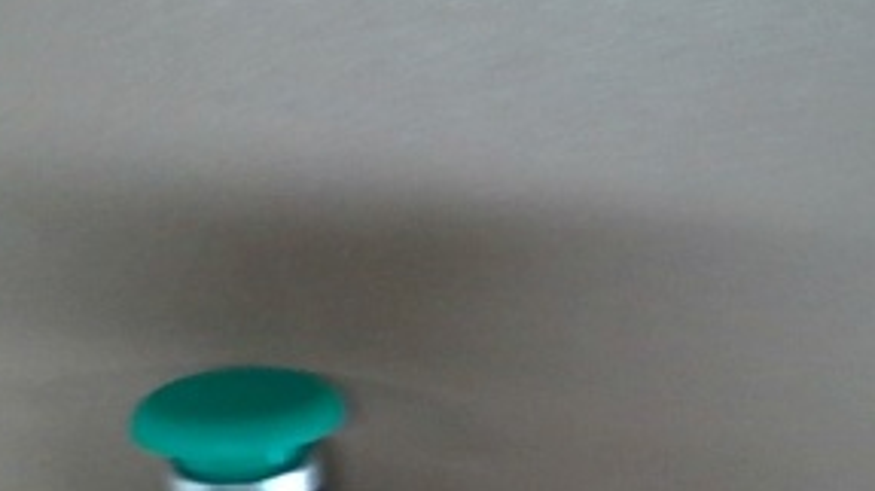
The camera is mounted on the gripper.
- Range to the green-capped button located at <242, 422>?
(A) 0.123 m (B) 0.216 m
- (B)
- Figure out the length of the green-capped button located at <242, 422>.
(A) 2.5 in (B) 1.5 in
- (B)
